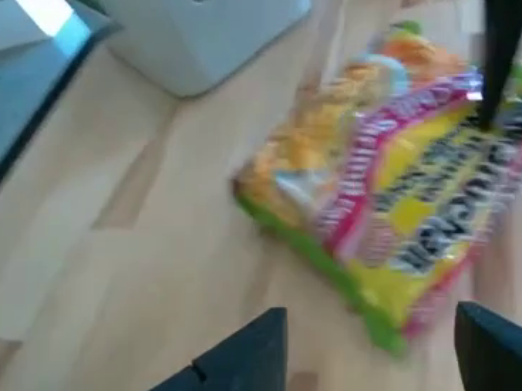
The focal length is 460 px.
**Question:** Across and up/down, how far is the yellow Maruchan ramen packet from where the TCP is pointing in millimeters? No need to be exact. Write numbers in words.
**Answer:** Eight millimetres to the right, then twelve millimetres up

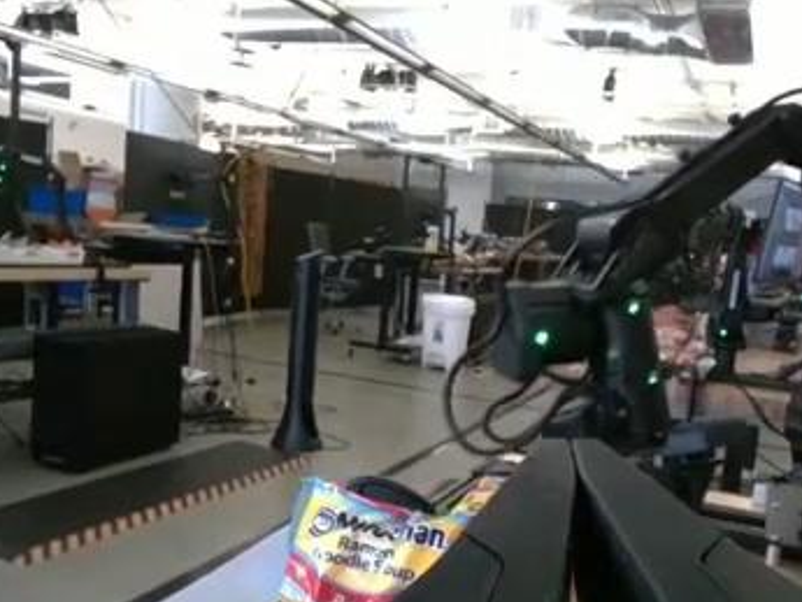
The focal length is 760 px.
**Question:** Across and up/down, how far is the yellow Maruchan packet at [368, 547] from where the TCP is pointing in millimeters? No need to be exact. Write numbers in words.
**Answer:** Ninety-seven millimetres to the left, then two hundred fifteen millimetres down

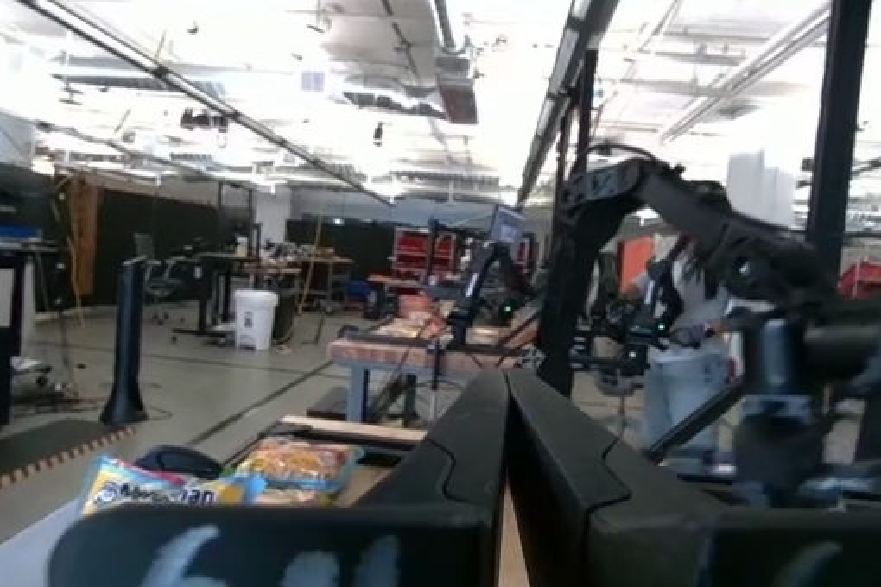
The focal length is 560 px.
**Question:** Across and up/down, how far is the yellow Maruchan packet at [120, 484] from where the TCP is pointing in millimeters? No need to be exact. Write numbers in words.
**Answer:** Two hundred sixty-six millimetres to the left, then two hundred eighteen millimetres down

